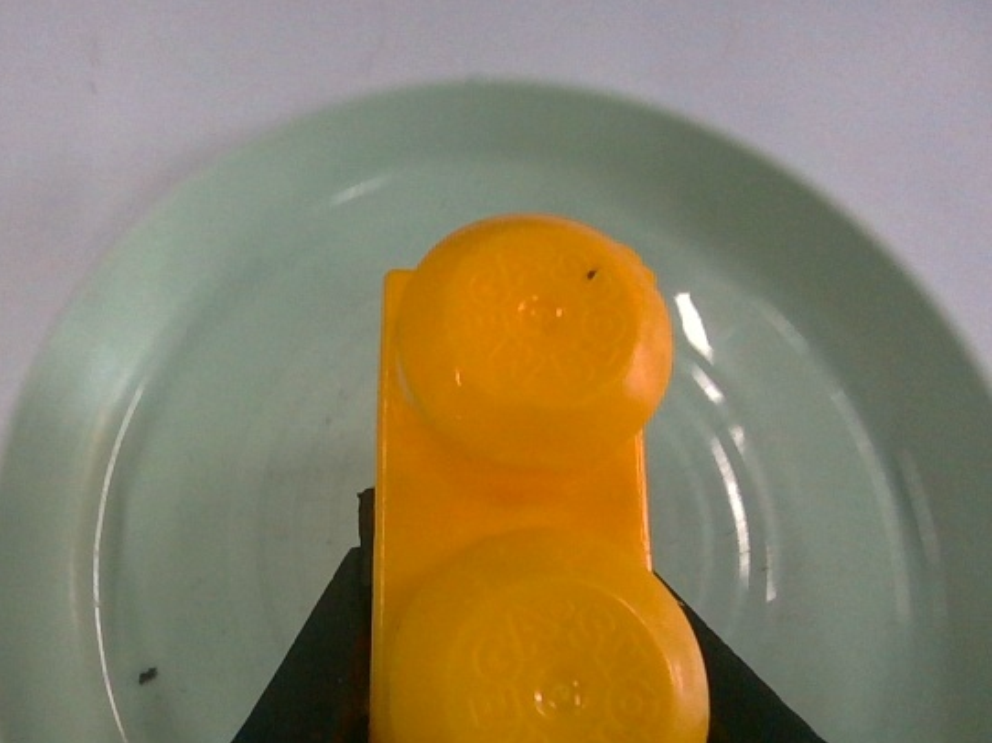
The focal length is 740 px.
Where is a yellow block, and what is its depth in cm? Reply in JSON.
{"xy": [539, 683], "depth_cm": 6.1}
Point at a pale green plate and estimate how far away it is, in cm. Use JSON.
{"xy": [189, 458], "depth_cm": 14.3}
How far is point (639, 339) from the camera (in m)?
0.068
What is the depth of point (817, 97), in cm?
18.7
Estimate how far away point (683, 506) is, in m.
0.143
